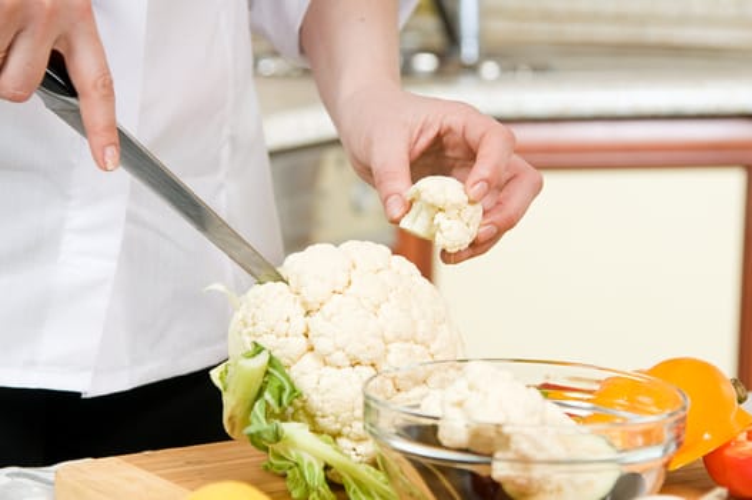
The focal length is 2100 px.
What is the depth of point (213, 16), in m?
1.533
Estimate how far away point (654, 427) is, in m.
1.142
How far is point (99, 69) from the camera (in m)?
1.242
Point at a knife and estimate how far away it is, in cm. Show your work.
Pixel: (157, 176)
Edge pixels: (43, 79), (283, 279)
Size in the image = √((283 - 43)² + (279 - 79)²) = 312 px
True size ≈ 19.0 cm
Depth = focal length · true size / size in the image = 2100 · 19.0 / 312 = 127.9 cm
